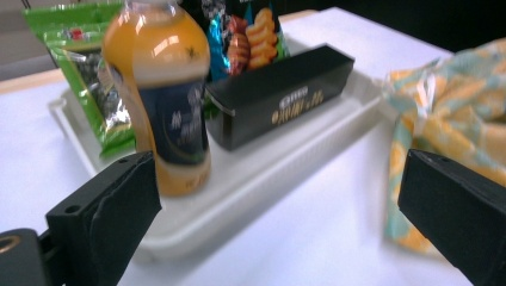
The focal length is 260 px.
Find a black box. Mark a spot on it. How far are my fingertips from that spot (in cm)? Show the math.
Where the fingertips would meet: pixel (276, 157), depth ≈ 11.2 cm
Black box: pixel (260, 98), depth ≈ 24.1 cm
Ahead = object depth - fingertip depth = 24.1 - 11.2 = 12.9 cm
Right of the fingertips ≈ -0.3 cm
Down from the fingertips ≈ -4.8 cm
Straight-line distance = √(ahead² + right² + down²) = √(12.9² + (-0.3)² + (-4.8)²) = 13.8 cm
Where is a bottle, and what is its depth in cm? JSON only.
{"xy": [155, 48], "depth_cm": 14.5}
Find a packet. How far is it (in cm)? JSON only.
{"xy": [67, 26], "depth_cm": 24.8}
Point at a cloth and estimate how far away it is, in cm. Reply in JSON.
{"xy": [446, 94], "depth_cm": 25.5}
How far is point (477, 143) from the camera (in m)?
0.227
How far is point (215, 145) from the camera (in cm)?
27.1
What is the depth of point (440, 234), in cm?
7.4
